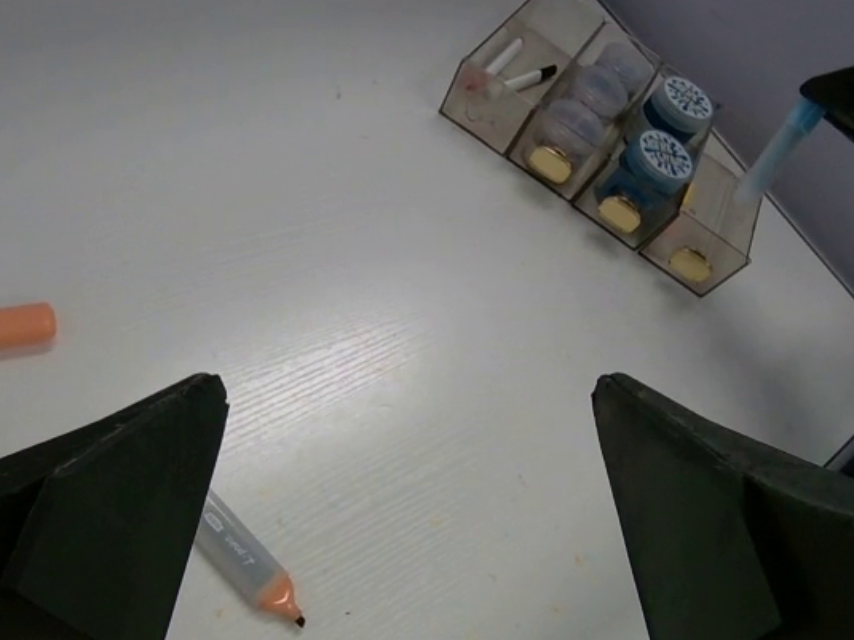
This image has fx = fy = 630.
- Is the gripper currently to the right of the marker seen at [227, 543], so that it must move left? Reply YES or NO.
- YES
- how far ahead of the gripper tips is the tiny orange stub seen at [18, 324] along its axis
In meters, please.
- 0.139 m
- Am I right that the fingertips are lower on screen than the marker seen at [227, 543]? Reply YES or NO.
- NO
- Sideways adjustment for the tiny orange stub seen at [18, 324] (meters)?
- 0.231 m left
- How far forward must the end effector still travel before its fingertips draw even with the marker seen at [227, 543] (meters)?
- 0.039 m
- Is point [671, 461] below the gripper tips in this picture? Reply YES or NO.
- YES
